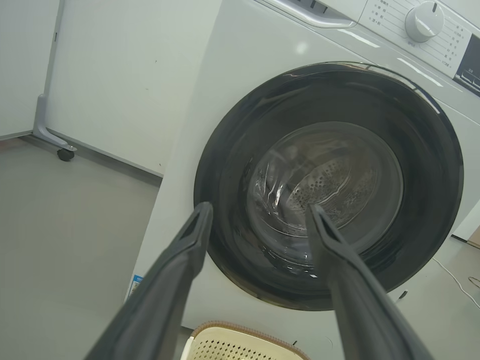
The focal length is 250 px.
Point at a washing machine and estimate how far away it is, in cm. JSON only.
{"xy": [362, 113], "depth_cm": 40.2}
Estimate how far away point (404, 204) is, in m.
0.456
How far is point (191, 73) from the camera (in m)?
0.950
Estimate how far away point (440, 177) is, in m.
0.418
